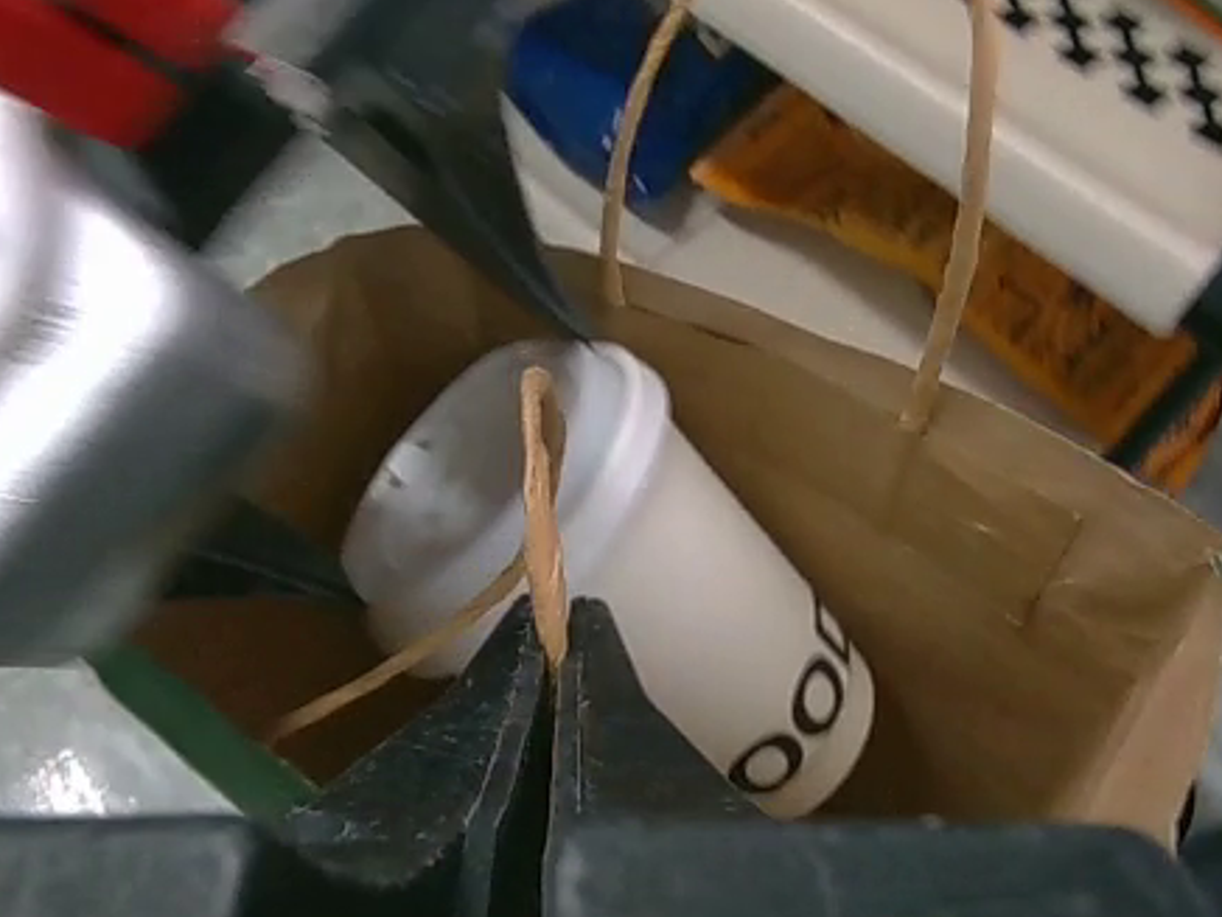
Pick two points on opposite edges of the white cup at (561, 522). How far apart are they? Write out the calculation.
Physical size: about 12.6 cm
Edge pixels: (394, 451), (852, 647)
Size in the image = sqrt((852 - 394)^2 + (647 - 451)^2) = 498 px
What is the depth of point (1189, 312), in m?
0.310
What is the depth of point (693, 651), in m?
0.246
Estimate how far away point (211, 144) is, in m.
0.140
